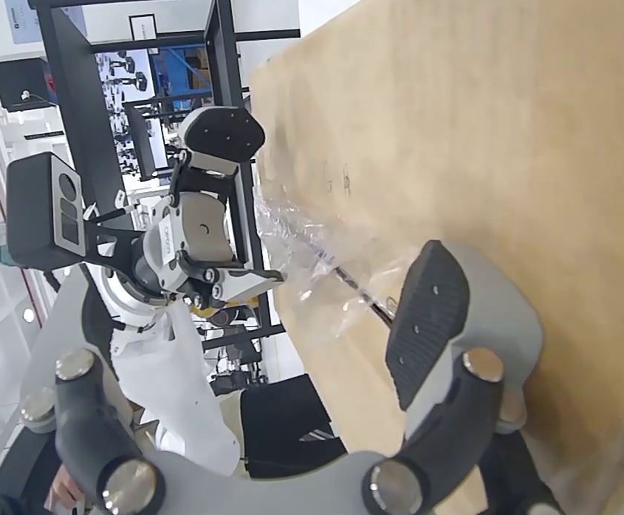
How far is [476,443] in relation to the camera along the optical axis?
67 millimetres

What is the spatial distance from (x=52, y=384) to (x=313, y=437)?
93.6 cm

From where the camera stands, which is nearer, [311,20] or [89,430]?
[89,430]

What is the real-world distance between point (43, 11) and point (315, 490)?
82.2cm

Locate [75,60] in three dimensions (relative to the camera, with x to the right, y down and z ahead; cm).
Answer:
(-50.1, -41.0, 66.3)

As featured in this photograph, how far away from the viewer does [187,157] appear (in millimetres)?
236

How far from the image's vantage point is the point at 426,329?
9.1cm

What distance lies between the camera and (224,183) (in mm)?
268

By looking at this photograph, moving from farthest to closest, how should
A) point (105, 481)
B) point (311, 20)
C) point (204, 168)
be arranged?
point (311, 20) > point (204, 168) > point (105, 481)

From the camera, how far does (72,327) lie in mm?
82

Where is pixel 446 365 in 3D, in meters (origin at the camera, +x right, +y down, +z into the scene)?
(0.027, 0.023, 0.078)

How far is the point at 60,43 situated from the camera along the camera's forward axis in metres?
0.58

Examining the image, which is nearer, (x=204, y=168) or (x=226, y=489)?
(x=226, y=489)

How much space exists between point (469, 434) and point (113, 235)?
0.949 ft

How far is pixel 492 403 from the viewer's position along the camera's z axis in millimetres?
72

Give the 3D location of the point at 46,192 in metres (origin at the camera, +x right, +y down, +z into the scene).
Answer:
(-0.157, -0.036, 0.191)

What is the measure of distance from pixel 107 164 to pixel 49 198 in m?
0.70

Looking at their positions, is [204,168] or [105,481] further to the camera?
[204,168]

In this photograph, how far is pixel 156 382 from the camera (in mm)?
403

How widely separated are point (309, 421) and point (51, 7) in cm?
104.8

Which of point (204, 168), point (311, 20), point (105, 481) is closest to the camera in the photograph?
point (105, 481)

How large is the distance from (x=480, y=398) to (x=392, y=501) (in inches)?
1.02

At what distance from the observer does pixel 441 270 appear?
9.3 cm
